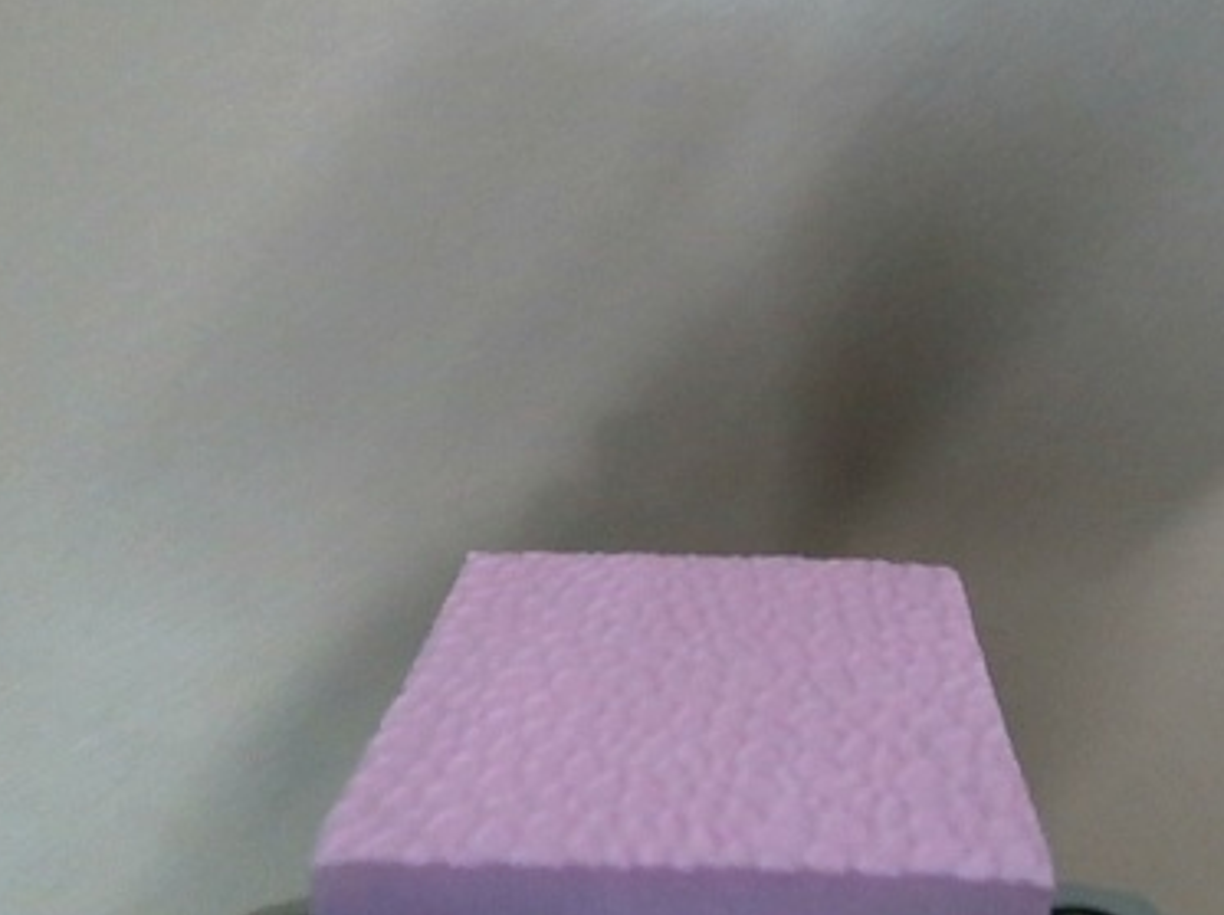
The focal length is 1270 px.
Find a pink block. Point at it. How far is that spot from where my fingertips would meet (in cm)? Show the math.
Where the fingertips would meet: at (711, 808), depth ≈ 16.4 cm
Pink block: at (680, 841), depth ≈ 10.3 cm
Forward = object depth - fingertip depth = 10.3 - 16.4 = -6.1 cm
Right of the fingertips ≈ 0.2 cm
Down from the fingertips ≈ -1.9 cm
Total distance = √(forward² + right² + down²) = √((-6.1)² + 0.2² + (-1.9)²) = 6.4 cm
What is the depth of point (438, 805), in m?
0.107
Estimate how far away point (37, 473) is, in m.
0.219
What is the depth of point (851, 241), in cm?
21.0
